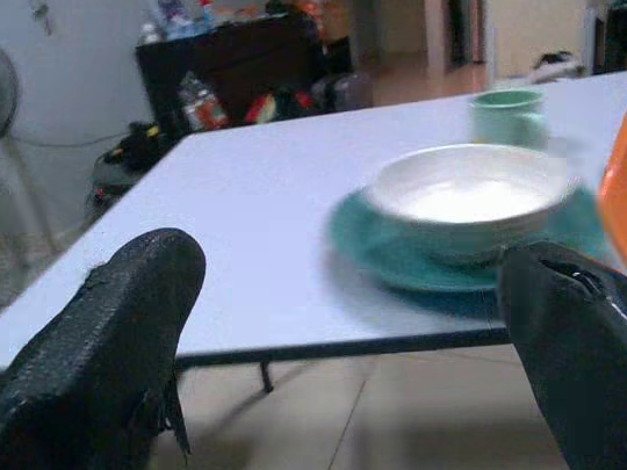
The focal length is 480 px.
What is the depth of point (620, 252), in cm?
20.5
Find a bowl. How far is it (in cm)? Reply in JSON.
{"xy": [467, 201], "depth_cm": 41.2}
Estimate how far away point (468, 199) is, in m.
0.413
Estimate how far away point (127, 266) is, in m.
0.078
